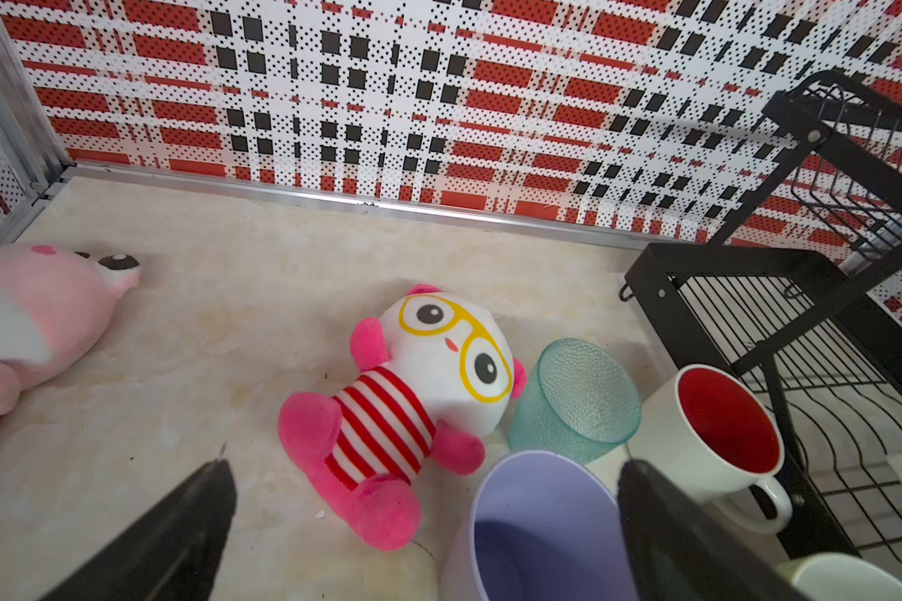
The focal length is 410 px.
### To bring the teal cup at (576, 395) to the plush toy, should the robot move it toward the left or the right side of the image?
Left

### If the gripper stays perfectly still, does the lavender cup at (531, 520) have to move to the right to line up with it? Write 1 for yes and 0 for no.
0

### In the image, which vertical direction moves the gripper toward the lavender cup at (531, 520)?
Down

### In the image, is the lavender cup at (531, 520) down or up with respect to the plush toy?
Down

